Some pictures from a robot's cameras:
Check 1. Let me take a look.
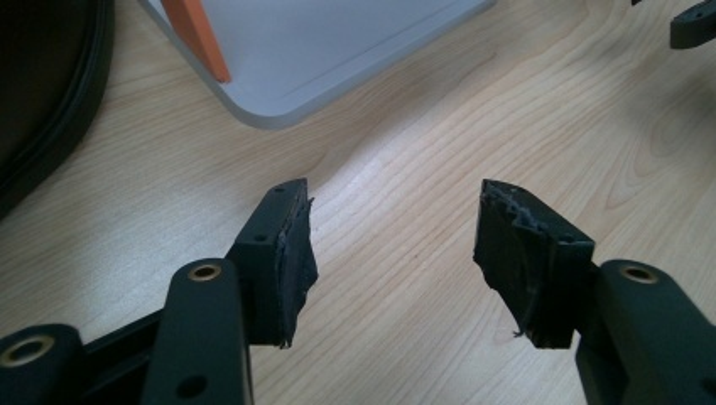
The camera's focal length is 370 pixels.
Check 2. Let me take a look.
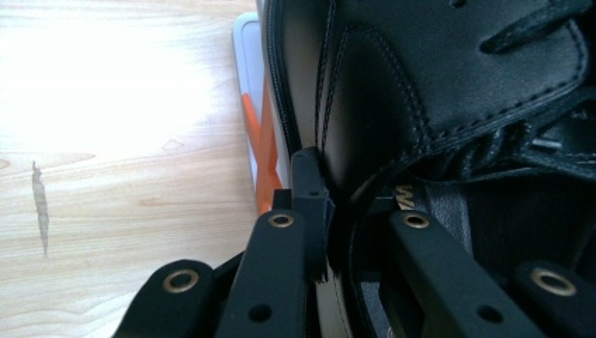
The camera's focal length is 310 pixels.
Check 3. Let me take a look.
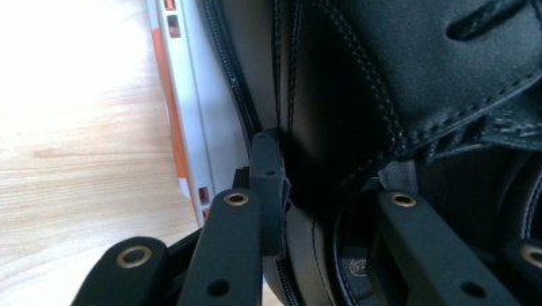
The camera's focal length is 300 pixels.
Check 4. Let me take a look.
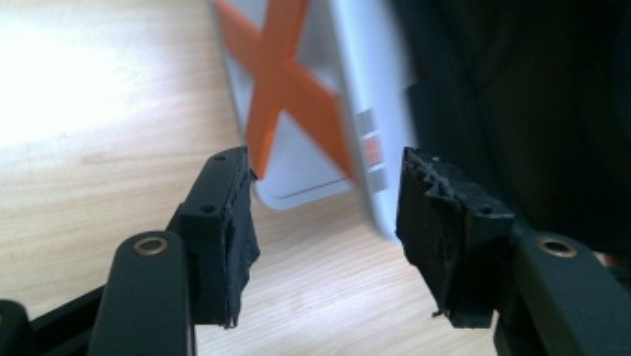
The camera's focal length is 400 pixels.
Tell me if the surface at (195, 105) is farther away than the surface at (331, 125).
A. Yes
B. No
A
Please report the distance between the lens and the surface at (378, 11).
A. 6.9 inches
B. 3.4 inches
A
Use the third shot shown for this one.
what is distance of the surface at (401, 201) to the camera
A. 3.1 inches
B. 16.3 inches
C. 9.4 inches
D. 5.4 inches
A
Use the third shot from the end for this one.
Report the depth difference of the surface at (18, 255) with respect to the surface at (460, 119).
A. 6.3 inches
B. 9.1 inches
B
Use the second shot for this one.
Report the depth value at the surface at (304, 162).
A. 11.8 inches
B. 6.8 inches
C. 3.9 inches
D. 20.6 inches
C
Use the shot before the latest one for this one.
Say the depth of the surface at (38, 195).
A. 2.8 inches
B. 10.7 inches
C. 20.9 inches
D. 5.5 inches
B
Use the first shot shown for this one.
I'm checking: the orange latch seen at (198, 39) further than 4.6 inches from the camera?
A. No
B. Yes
B
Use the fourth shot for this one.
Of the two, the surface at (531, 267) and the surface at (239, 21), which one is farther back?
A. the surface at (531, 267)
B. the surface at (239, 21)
B
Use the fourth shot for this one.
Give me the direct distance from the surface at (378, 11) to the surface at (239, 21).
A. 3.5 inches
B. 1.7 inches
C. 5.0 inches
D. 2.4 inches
C
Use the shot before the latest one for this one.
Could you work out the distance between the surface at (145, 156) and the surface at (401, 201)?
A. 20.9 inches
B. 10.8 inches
B
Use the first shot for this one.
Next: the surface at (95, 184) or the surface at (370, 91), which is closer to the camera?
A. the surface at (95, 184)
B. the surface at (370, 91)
A
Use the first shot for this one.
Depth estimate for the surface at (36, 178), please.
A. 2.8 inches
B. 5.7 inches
B
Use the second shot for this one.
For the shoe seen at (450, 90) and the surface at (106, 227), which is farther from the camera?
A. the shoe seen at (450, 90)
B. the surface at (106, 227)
B
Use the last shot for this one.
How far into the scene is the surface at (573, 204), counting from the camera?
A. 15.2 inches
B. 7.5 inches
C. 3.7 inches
B
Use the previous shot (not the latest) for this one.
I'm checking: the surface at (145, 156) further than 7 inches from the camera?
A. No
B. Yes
B
